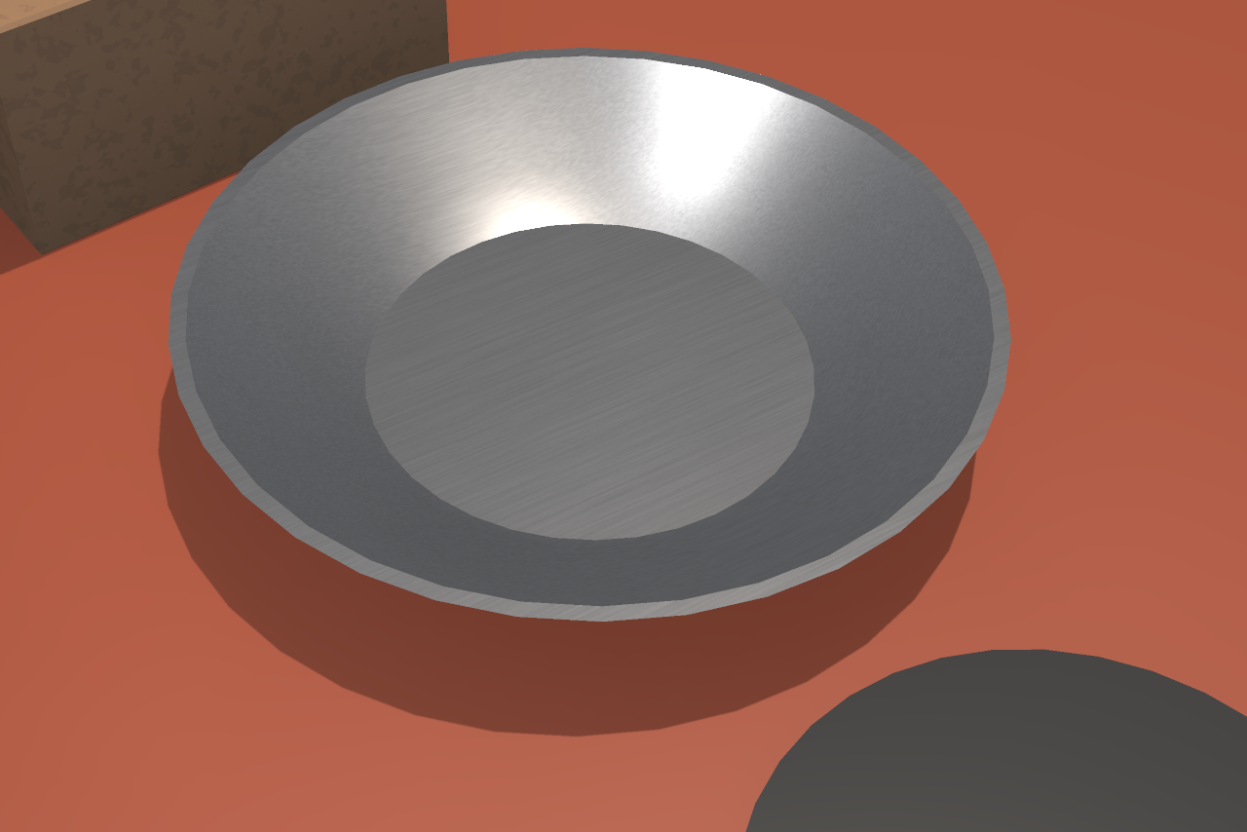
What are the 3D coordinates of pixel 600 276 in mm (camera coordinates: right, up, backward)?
(-5, 28, -381)

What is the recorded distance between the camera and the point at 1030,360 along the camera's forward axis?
0.373m

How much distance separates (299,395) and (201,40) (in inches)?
3.21

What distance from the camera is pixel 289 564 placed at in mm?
333

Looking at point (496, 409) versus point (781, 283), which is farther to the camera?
point (781, 283)

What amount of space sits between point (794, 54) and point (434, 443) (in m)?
0.148

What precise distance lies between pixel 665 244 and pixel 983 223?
6.8 cm

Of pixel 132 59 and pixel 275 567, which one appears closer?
pixel 275 567

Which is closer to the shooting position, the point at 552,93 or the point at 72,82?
the point at 72,82

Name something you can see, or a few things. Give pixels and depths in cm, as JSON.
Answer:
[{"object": "plate", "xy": [589, 334], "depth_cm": 36.9}]

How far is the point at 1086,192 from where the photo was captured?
40.9 centimetres

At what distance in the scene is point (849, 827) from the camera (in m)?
0.294

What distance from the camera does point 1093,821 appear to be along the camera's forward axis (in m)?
0.296

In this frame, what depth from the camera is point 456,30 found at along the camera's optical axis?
445mm

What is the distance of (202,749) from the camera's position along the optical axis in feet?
1.004

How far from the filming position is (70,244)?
1.278 feet

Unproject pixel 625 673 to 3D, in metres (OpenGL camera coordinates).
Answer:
(0.000, -0.043, -0.318)

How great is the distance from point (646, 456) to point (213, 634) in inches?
3.24
